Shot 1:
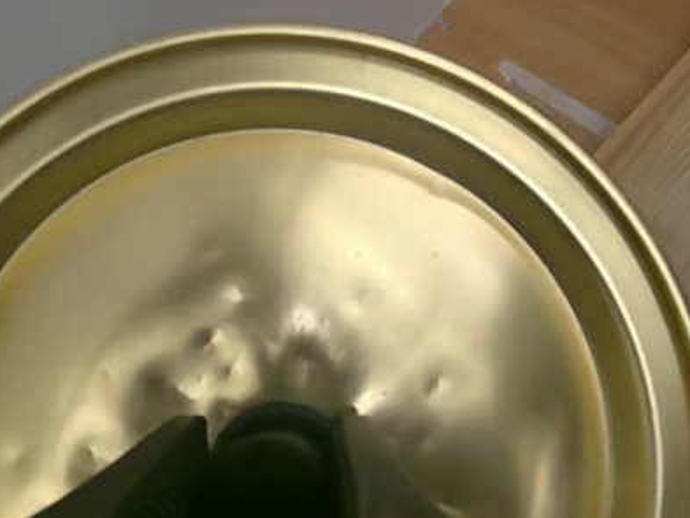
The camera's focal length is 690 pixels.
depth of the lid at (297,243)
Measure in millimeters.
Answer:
141 mm.
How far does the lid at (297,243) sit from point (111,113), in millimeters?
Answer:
45 mm.
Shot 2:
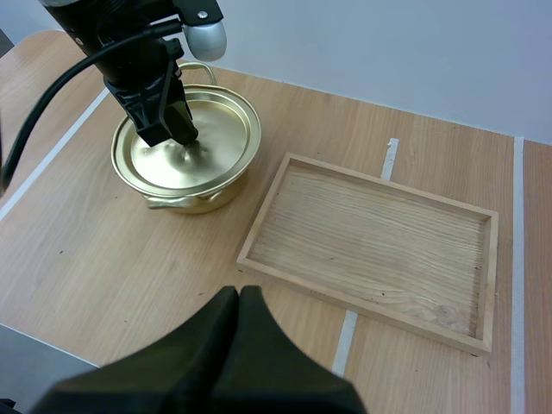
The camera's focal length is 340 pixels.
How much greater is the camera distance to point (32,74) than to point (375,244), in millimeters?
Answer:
166 mm.
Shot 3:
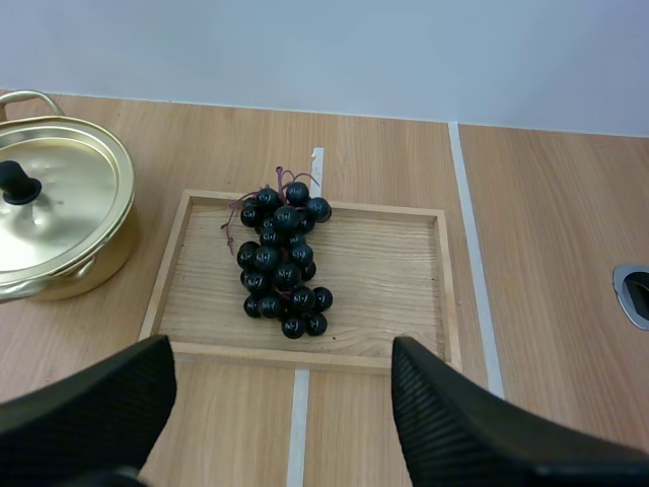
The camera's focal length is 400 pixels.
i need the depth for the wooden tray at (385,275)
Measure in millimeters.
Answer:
371 mm.
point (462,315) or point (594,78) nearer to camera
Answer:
Point (462,315).
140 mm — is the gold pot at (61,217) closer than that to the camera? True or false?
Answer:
False.
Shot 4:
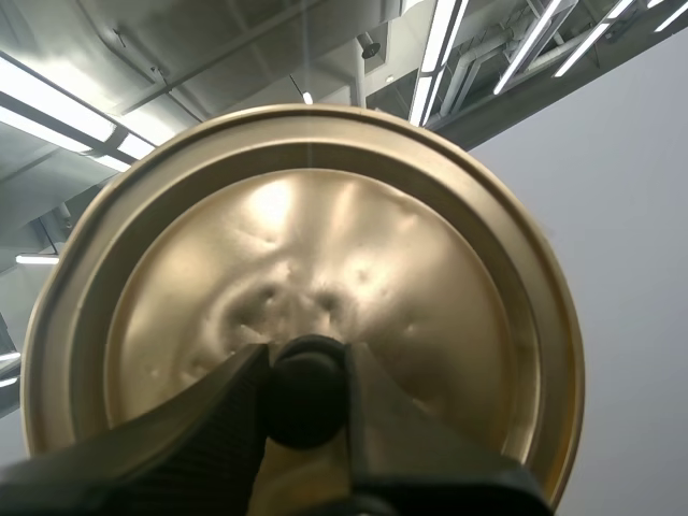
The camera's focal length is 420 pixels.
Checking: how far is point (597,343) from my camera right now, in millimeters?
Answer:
406 mm.
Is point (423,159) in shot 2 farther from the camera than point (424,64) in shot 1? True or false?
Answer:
True.
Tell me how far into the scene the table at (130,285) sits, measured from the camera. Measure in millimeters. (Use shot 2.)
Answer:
372 mm.
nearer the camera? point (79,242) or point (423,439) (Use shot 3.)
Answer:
Point (423,439).
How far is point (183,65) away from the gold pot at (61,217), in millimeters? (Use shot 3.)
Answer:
226 mm.
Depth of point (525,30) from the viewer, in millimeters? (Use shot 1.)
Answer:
471 mm.
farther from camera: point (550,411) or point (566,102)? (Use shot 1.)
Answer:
Point (566,102).
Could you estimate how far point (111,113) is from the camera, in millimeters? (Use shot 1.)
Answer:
134 mm.
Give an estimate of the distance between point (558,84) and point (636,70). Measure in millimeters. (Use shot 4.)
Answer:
3585 mm.
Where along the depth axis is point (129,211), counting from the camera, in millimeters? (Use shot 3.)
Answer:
344 mm.
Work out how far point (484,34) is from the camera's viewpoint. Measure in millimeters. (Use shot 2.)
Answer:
370 mm.
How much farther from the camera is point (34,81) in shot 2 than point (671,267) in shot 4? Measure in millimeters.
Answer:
134 mm.
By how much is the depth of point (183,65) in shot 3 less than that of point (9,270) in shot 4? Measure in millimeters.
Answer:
2331 mm.
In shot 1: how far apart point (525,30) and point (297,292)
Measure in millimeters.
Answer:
392 mm.
